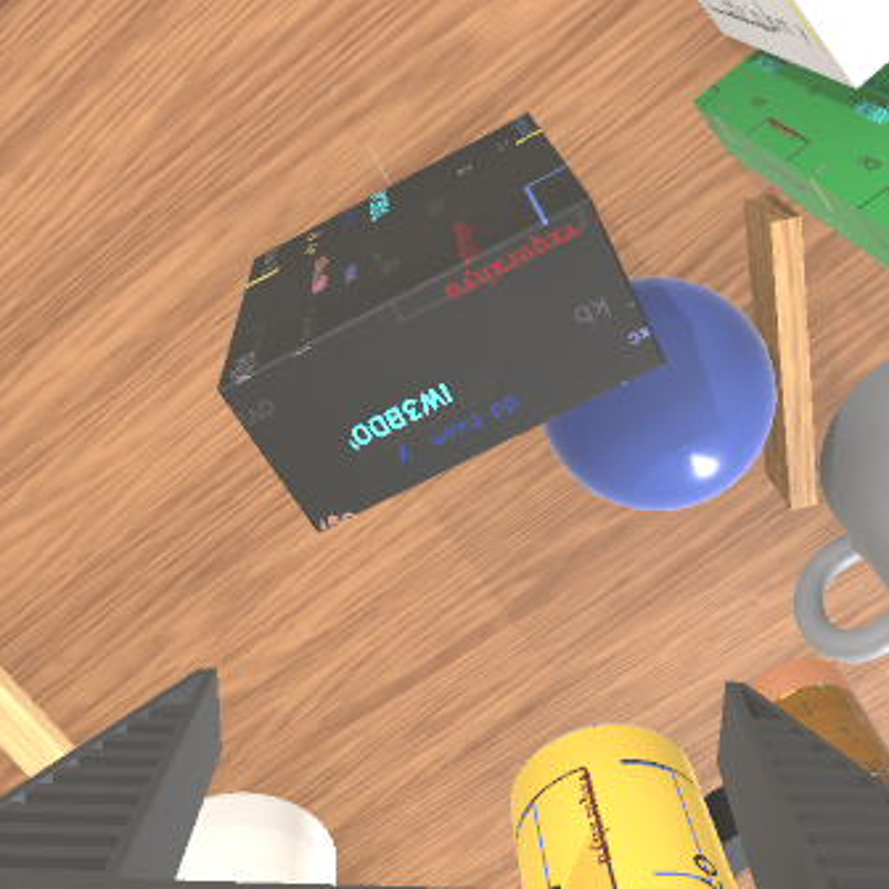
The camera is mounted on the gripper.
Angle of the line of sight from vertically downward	29°
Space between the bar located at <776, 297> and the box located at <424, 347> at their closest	48 mm
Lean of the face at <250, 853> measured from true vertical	1°
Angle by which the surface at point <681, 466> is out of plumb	80°
